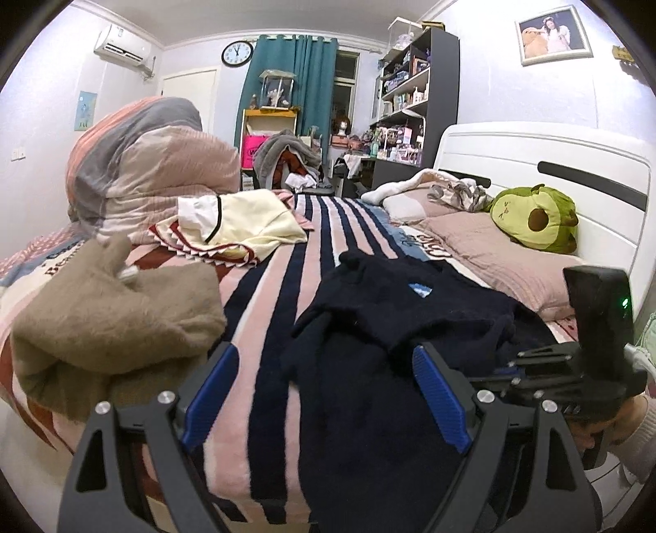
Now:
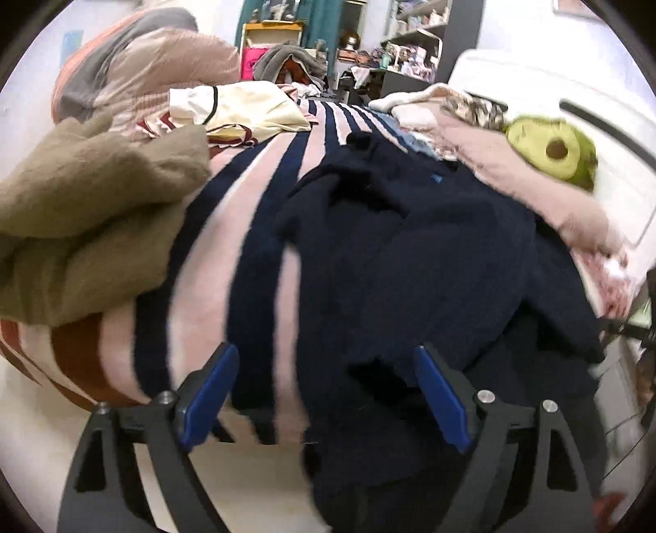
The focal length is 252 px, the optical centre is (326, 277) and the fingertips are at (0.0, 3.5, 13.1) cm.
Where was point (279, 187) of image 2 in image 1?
[281, 319]
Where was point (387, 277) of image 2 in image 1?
[369, 408]
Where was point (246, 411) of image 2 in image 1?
[258, 500]
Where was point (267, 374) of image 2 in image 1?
[279, 476]
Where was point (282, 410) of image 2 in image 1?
[289, 500]
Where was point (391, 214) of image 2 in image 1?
[376, 349]
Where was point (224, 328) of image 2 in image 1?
[246, 445]
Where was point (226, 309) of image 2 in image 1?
[247, 433]
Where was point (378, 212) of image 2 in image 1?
[365, 344]
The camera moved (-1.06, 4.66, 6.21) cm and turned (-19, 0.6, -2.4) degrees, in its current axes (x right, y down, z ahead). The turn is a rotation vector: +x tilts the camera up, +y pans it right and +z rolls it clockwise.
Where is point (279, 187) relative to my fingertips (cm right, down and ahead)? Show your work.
Match in image 1: (281, 319)
Lens distortion: too large to triangulate
Estimated depth ≈ 27.1 cm
Right of the camera ≈ -5.3 cm
Down from the camera ≈ -10.3 cm
Offset = (right, down, depth) - fingertips = (-5.3, -10.3, 27.1) - (0.0, 3.5, 13.1) = (-5.3, -13.8, 14.0) cm
Would closing now pinch that exact spot? no
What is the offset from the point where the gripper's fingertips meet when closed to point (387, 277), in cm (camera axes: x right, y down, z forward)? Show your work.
Match in image 1: (369, 408)
Lens distortion: too large to triangulate
Estimated depth ≈ 16.9 cm
Right of the camera = (x - centre x) · depth / focal length = (387 - 326) · 16.9 / 252 = 4.1 cm
Down from the camera = (y - centre y) · depth / focal length = (277 - 277) · 16.9 / 252 = 0.0 cm
Offset = (right, down, depth) - fingertips = (4.1, 0.0, 16.9) - (0.0, 3.5, 13.1) = (4.1, -3.5, 3.8) cm
Would closing now pinch that exact spot? no
